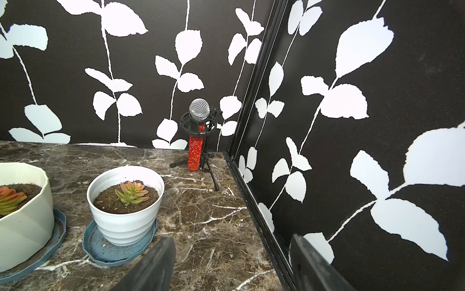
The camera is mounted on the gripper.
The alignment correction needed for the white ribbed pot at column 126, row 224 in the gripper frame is 18.7 cm left and 15.1 cm down.
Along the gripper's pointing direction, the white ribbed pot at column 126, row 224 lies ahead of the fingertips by 14.0 cm.
